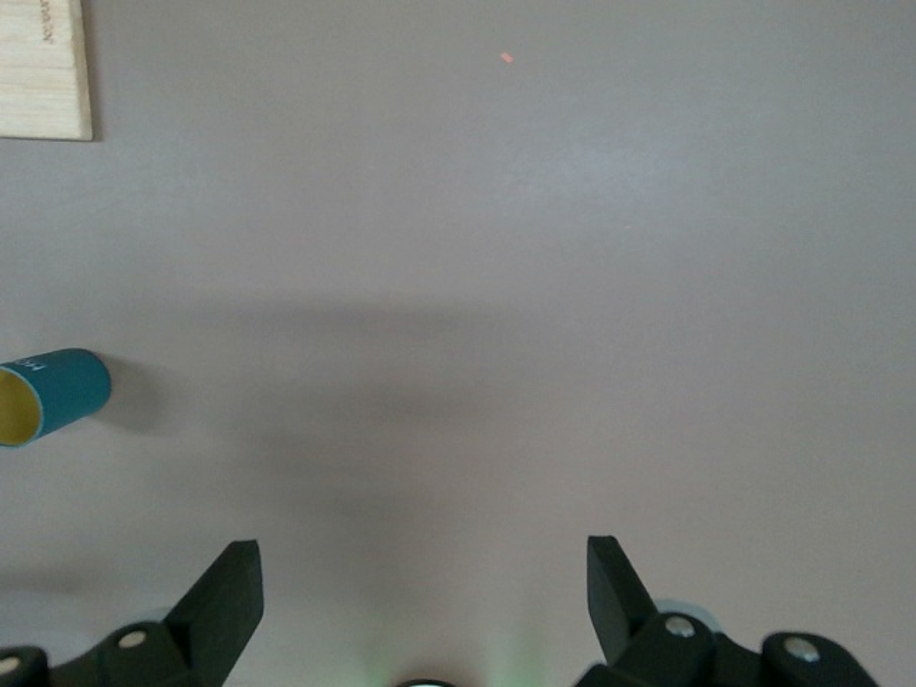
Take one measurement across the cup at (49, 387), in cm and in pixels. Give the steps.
True size ≈ 7.6 cm
Endpoints: (42, 355), (60, 429)
Size in the image = sqrt((60 - 42)^2 + (429 - 355)^2) = 76 px
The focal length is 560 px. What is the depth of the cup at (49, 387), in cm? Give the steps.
Distance = focal length * true size / size in the image = 560 * 7.6 / 76 = 56.0 cm
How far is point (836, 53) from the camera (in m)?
0.49
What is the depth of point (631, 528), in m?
0.60
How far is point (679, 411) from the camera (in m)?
0.57
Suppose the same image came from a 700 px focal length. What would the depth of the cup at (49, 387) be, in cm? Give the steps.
Distance = focal length * true size / size in the image = 700 * 7.6 / 76 = 70.0 cm
